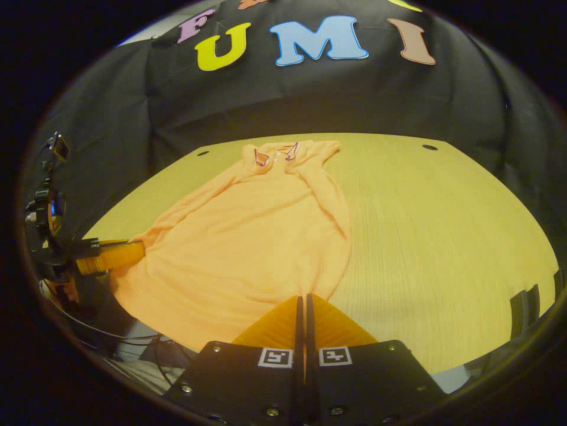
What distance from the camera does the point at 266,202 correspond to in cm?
29.8

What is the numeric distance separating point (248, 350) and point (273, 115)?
79.4 cm

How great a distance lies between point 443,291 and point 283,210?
0.237 m

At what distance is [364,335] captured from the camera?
77 mm

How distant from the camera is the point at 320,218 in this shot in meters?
0.247

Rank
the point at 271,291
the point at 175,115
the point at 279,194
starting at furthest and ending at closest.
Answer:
1. the point at 175,115
2. the point at 279,194
3. the point at 271,291

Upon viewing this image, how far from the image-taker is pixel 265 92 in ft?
1.996

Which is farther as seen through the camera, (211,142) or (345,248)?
(211,142)

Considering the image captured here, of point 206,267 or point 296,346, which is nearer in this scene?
point 296,346

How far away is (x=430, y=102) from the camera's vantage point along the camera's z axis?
1.354 feet

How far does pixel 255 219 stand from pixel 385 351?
0.777ft

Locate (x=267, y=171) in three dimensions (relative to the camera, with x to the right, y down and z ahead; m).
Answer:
(-0.034, -0.098, 0.393)

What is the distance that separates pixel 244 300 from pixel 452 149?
74.0 cm

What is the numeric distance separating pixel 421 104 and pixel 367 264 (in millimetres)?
703

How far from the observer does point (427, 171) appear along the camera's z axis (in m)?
0.313

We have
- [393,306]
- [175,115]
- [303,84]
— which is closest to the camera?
[393,306]

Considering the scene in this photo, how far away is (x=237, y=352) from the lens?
6.4cm

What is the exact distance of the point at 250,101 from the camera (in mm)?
649

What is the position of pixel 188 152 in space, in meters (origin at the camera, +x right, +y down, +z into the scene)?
(-0.533, -0.376, 0.904)

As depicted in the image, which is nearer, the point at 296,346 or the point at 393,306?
the point at 296,346

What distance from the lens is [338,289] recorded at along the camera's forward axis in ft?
0.530

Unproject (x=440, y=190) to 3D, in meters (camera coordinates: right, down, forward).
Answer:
(0.282, -0.050, 0.254)

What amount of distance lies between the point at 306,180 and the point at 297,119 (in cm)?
47.4
